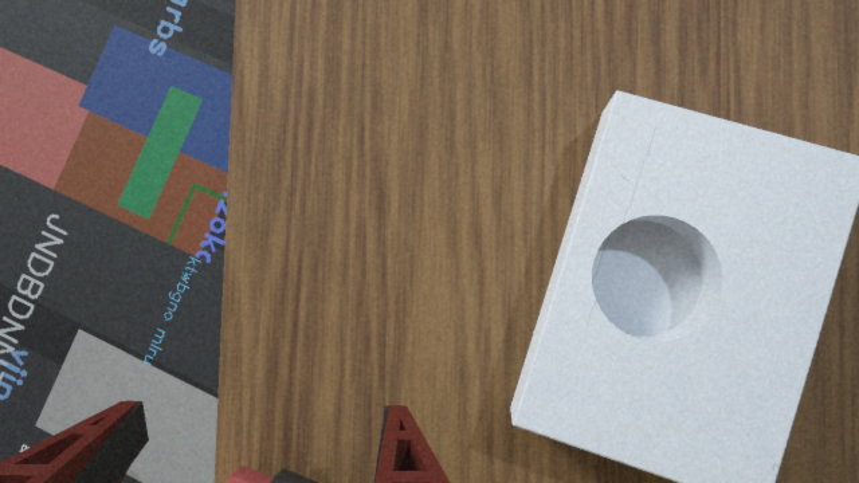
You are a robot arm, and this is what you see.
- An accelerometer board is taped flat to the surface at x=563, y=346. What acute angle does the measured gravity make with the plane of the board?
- roughly 90°
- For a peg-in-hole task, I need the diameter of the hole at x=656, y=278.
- roughly 0.032 metres
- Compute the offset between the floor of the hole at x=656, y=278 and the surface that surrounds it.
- roughly 0.015 metres
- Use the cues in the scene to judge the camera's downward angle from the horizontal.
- roughly 83°
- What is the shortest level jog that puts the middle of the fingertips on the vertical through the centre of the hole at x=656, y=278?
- roughly 0.094 metres
